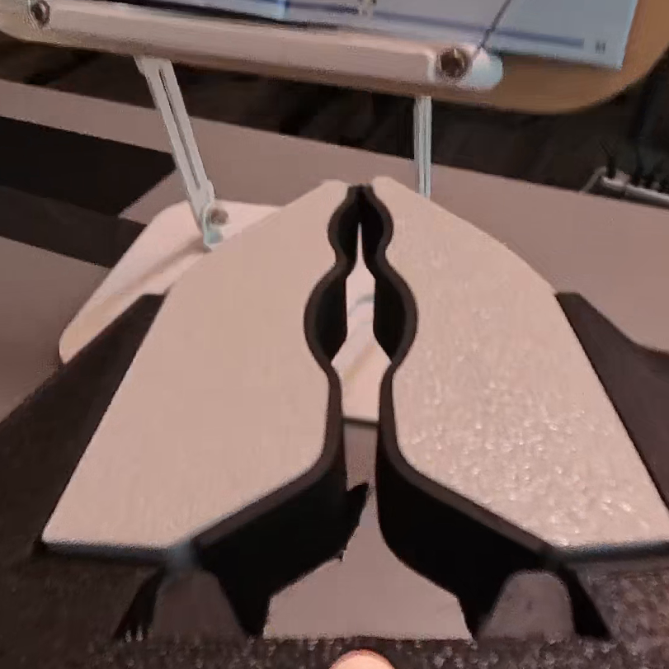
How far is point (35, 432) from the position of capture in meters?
0.079

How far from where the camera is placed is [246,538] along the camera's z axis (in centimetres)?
7.1

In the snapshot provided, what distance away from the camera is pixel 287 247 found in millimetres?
105

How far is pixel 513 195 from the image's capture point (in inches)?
18.39

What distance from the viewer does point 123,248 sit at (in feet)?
1.449

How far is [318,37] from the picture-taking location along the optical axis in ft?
0.801

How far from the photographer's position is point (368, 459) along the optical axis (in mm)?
320

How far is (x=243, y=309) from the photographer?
94 mm

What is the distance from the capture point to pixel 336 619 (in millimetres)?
272
